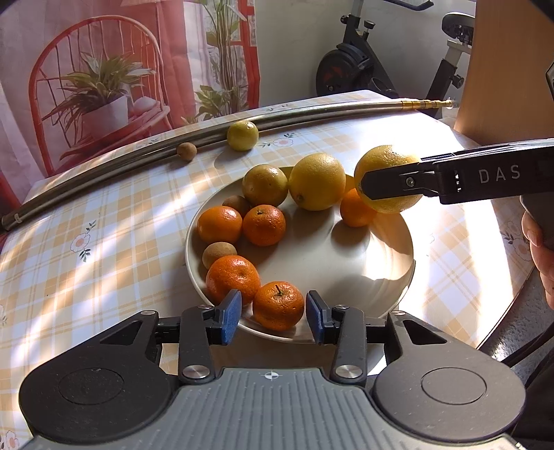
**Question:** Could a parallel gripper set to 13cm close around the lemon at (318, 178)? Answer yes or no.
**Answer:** Yes.

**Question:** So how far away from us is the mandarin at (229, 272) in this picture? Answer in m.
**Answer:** About 0.173m.

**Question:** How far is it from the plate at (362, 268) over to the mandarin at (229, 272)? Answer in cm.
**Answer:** About 11.2cm.

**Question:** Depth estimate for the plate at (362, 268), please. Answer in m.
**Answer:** About 0.210m.

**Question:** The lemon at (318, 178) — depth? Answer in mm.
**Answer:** About 230mm.

